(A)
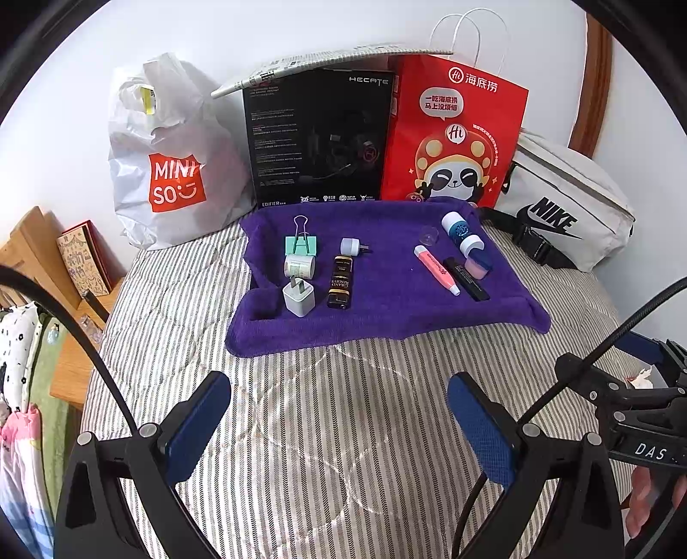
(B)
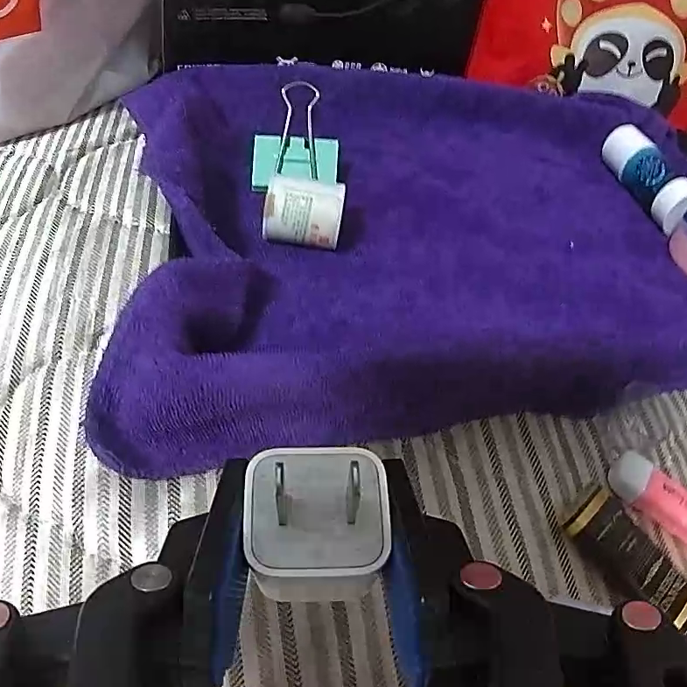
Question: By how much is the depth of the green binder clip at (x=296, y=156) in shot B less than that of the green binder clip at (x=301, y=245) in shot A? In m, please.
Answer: 0.091 m

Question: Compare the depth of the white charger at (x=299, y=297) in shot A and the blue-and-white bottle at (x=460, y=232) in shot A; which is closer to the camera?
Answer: The white charger

